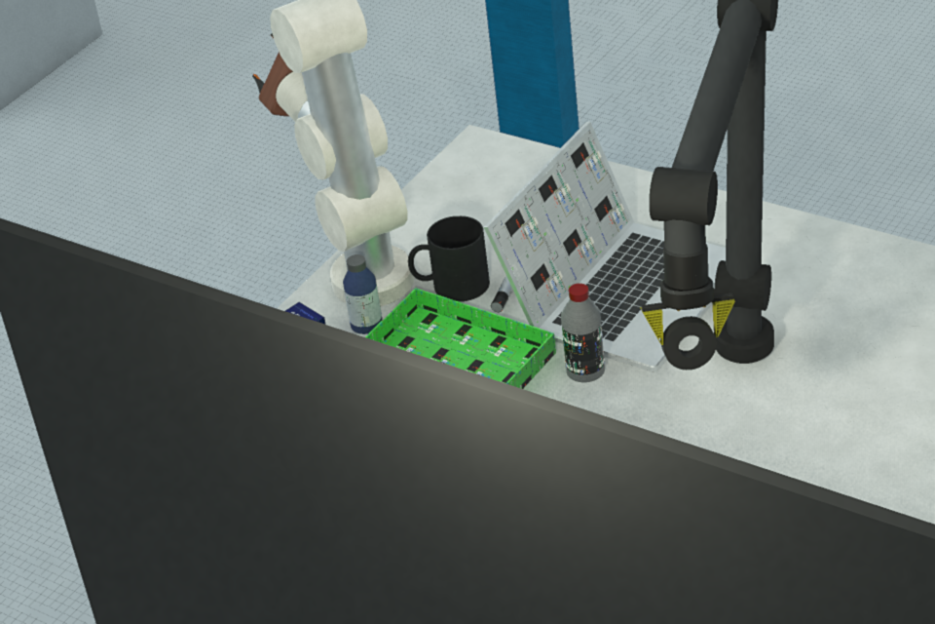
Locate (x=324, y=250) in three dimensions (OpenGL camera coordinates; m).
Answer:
(-0.331, 0.143, -4.802)

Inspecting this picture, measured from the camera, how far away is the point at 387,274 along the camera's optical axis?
337.5 centimetres

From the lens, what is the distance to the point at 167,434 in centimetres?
279.0

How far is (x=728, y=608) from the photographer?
2353mm

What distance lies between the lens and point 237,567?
2891 mm

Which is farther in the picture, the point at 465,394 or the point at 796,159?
the point at 796,159

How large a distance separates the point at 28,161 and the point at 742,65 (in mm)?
2848

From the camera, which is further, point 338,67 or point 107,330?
point 338,67

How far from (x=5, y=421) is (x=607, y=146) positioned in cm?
158.4

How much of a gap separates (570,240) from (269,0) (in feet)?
8.67

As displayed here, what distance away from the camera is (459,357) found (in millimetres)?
3242

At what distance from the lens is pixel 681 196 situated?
2611mm

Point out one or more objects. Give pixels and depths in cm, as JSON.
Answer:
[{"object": "laptop", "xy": [587, 248], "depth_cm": 336.4}, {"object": "bottle", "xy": [361, 295], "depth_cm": 327.0}]

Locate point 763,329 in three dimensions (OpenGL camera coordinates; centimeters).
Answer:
(45.2, -2.6, -316.9)

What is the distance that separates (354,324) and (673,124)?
1.94 metres

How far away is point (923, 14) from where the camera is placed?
17.547 feet

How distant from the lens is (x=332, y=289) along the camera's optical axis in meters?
3.41

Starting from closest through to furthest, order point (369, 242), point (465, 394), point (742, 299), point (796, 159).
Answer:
point (465, 394), point (742, 299), point (369, 242), point (796, 159)
